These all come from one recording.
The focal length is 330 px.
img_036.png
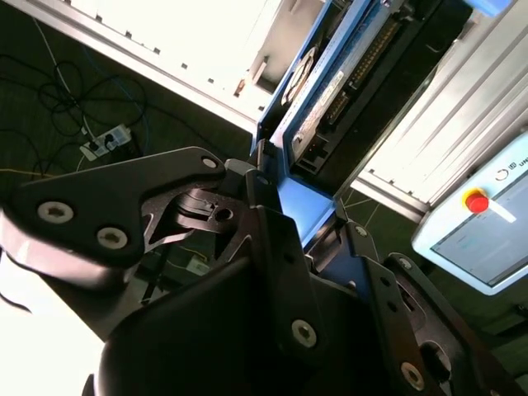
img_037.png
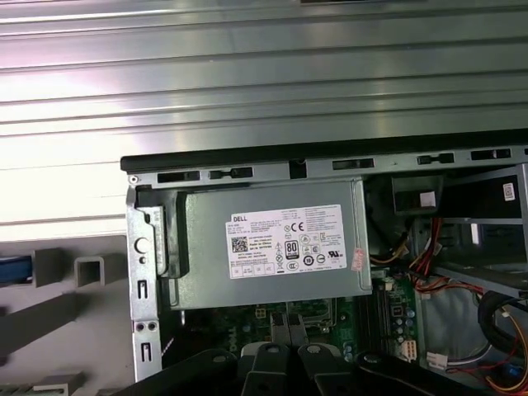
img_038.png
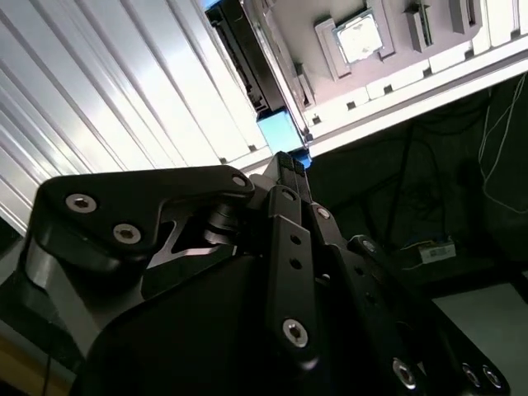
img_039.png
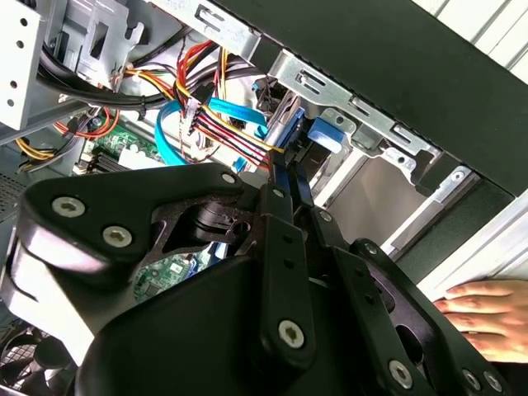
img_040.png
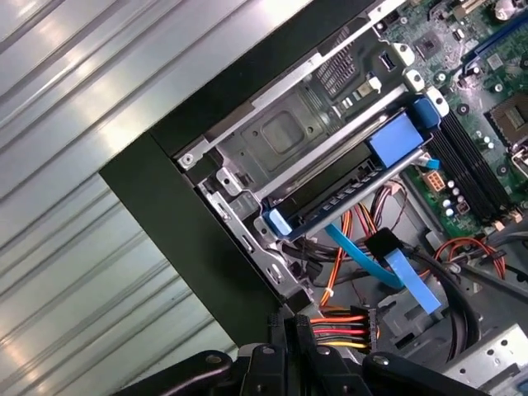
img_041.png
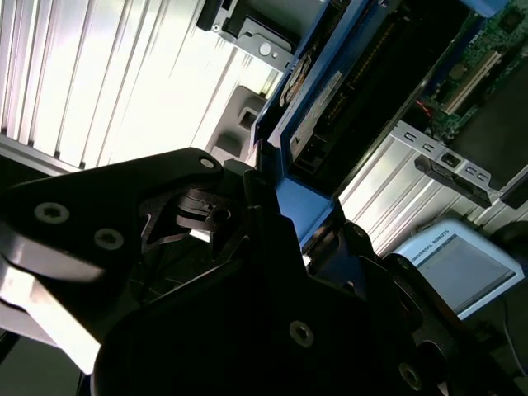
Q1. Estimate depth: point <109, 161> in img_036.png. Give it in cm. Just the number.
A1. 144.4

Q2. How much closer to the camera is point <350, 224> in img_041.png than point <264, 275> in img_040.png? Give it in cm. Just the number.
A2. 5.3

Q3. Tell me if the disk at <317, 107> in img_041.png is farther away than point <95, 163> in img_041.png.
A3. no

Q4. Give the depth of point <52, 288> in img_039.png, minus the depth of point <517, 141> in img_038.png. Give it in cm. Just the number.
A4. -116.5

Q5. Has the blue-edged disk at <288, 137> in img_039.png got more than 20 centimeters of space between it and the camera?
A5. no

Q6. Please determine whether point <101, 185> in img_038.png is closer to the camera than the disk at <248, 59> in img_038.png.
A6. yes

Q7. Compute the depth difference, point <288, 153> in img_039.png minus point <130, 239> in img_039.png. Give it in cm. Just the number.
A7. 9.4

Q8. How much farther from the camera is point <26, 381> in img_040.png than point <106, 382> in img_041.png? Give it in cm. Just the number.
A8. 31.4

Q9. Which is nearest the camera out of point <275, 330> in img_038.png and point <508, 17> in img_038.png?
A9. point <275, 330> in img_038.png

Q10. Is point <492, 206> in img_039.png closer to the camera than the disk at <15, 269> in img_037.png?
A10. yes

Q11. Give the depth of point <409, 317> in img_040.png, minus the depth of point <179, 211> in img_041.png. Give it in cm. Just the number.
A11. 19.1

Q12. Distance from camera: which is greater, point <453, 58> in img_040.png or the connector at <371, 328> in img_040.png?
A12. point <453, 58> in img_040.png

